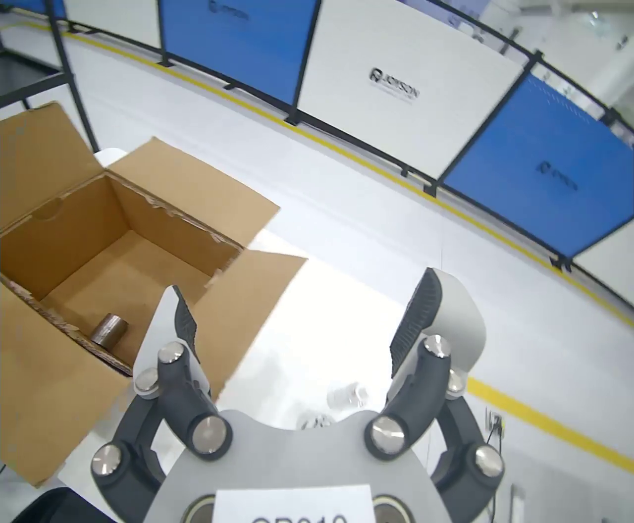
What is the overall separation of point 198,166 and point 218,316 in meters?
0.33

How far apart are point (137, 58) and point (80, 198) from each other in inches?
119.46

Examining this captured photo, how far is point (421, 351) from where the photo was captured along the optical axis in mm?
77

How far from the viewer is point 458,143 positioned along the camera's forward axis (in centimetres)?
195.7

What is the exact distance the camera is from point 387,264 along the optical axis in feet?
5.11

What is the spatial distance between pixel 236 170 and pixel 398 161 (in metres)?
1.52

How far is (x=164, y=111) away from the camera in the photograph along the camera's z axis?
6.040 ft

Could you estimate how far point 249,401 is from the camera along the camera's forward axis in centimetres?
40.8

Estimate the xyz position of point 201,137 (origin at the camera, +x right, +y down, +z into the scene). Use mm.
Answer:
(-835, -928, 1779)

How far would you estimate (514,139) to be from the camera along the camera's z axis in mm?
1767

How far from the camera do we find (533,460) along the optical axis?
1068 millimetres

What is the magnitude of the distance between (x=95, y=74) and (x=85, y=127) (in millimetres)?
2171

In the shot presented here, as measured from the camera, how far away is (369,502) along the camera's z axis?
0.05 m

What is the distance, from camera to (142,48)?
2.36m

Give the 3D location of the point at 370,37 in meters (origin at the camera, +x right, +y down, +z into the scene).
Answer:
(0.448, -1.677, 1.685)

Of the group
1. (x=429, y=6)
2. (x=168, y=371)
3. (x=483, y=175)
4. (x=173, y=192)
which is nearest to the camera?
(x=168, y=371)

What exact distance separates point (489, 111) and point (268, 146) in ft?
5.75

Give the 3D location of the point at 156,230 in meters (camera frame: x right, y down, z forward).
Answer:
(-0.308, -0.057, 0.471)

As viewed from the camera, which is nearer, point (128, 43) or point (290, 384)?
point (290, 384)

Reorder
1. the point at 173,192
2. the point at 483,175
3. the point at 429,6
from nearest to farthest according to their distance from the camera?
the point at 173,192
the point at 429,6
the point at 483,175

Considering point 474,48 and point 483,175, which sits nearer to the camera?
point 474,48

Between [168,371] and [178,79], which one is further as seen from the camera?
[178,79]

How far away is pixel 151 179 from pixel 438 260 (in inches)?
70.16
